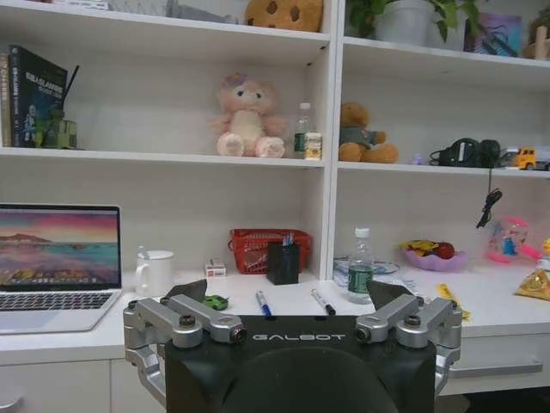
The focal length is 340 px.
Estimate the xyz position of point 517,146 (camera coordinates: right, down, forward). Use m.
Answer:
(0.993, -0.254, 1.336)

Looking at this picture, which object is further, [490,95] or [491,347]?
[490,95]

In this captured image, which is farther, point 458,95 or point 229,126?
point 458,95

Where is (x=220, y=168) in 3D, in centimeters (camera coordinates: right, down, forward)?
(-16.9, -14.0, 113.6)

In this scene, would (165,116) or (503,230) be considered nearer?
(165,116)

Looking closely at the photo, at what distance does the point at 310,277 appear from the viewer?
1006 millimetres

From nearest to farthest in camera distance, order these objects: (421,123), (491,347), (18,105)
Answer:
1. (491,347)
2. (18,105)
3. (421,123)

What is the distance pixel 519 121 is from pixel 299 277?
1.110 meters

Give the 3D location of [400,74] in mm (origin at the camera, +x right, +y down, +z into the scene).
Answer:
(455, -472, 1164)

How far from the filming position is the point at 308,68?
113.2cm

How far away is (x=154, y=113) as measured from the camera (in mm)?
1085

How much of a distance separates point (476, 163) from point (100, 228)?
1.105 m

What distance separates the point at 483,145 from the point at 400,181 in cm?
28.7

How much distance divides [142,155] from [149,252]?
0.821 feet

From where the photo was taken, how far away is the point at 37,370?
0.551 m

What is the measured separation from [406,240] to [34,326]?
1172 mm

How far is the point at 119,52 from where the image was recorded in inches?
41.14

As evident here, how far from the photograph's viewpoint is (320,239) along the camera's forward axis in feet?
3.204

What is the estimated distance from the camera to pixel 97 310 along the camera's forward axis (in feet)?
2.264

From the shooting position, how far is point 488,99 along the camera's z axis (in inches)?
50.87

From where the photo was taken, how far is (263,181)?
1.166 m

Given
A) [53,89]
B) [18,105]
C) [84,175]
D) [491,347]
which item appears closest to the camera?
[491,347]

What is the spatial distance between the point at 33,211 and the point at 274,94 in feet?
2.440
